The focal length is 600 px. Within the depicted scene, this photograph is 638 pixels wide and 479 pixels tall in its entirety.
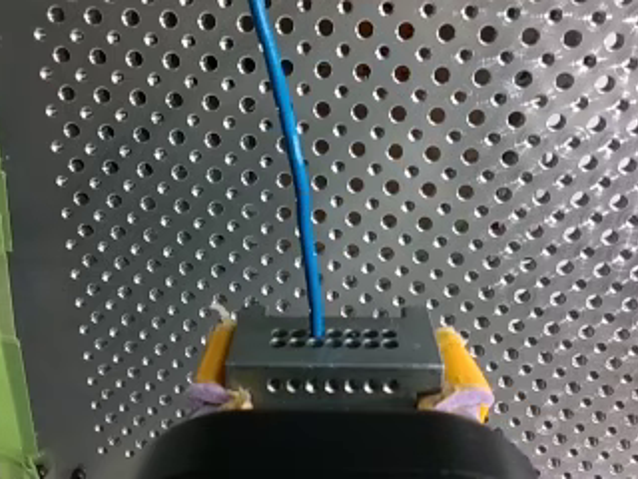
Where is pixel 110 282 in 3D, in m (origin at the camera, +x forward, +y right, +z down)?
(0.378, -0.130, 0.027)

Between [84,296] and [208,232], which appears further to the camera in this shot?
[84,296]

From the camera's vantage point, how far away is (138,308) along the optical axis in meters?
0.384

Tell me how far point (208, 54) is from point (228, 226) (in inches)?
3.77

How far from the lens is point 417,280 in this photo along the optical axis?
352 mm

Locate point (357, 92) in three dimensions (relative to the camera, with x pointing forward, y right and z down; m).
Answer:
(0.315, 0.020, -0.076)

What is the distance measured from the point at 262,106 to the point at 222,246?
0.087 meters

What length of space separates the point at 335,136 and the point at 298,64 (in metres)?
0.042

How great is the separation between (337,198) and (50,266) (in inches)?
7.33

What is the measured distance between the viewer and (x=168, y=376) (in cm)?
40.0

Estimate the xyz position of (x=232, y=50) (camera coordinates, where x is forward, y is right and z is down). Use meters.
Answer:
(0.315, -0.045, -0.097)

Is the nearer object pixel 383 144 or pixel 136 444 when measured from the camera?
pixel 383 144

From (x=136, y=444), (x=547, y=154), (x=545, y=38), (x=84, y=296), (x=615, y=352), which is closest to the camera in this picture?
(x=545, y=38)

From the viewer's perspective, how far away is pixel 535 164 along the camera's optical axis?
31.8 cm

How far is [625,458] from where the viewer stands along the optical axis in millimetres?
383

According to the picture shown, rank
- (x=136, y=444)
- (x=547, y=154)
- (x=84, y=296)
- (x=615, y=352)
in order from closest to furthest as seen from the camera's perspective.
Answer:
(x=547, y=154), (x=615, y=352), (x=84, y=296), (x=136, y=444)

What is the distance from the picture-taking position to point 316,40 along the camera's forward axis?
0.308 m

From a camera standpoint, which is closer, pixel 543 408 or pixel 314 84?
pixel 314 84

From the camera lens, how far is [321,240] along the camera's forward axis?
35.0 cm

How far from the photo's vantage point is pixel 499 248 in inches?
13.34

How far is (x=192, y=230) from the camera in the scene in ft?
1.171

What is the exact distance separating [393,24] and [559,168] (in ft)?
0.376

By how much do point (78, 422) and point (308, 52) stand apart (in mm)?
300
